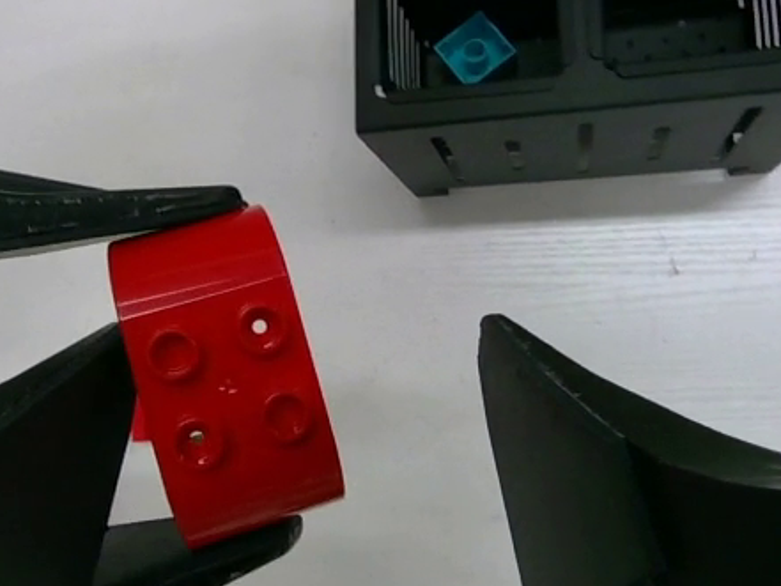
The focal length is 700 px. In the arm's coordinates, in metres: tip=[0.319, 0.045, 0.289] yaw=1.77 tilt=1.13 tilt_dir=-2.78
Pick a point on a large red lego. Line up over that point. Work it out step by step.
Large red lego: at (227, 376)
Spot straight below the gripper: (308, 332)
Error right in the image ≈ -0.005 m
Error up in the image ≈ -0.010 m
Image right, in the arm's axes = (cos(yaw), sin(yaw)) = (cos(1.77), sin(1.77)) = (-0.198, 0.980)
Image up, in the arm's axes = (-sin(yaw), cos(yaw)) = (-0.980, -0.198)
Move = error right × image right + error up × image up = -0.005 × (-0.198, 0.980) + (-0.010) × (-0.980, -0.198) = (0.011, -0.003) m
Goal = tip + move = (0.319, 0.045) + (0.011, -0.003) = (0.330, 0.042) m
Length of the move = √(0.011² + (-0.003)²) = 0.011 m
Lined up already (within 0.02 m)? 0.011 < 0.02, so yes
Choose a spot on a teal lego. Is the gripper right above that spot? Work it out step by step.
Teal lego: at (475, 48)
Spot straight below the gripper: (308, 332)
Error right in the image ≈ 0.015 m
Error up in the image ≈ 0.171 m
Image right, in the arm's axes = (cos(yaw), sin(yaw)) = (cos(1.77), sin(1.77)) = (-0.198, 0.980)
Image up, in the arm's axes = (-sin(yaw), cos(yaw)) = (-0.980, -0.198)
Move = error right × image right + error up × image up = 0.015 × (-0.198, 0.980) + 0.171 × (-0.980, -0.198) = (-0.171, -0.019) m
Goal = tip + move = (0.319, 0.045) + (-0.171, -0.019) = (0.148, 0.026) m
Length of the move = √((-0.171)² + (-0.019)²) = 0.172 m
Lined up (within 0.02 m)? 0.172 ≥ 0.02, so no
